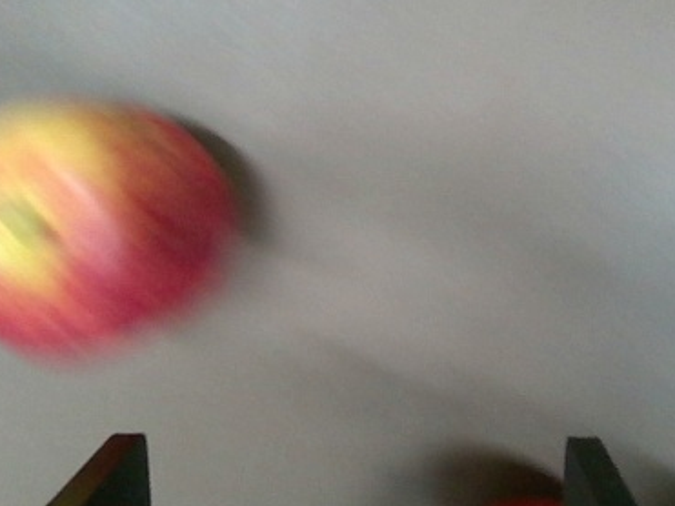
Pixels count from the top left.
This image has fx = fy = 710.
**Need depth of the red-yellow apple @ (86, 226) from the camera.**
About 7.4 in from the camera.

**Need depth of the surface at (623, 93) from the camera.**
About 9.1 in from the camera.

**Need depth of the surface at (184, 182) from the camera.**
About 7.8 in from the camera.

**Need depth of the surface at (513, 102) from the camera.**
About 9.2 in from the camera.

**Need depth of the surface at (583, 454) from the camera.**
About 5.5 in from the camera.

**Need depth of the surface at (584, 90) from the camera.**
About 9.1 in from the camera.

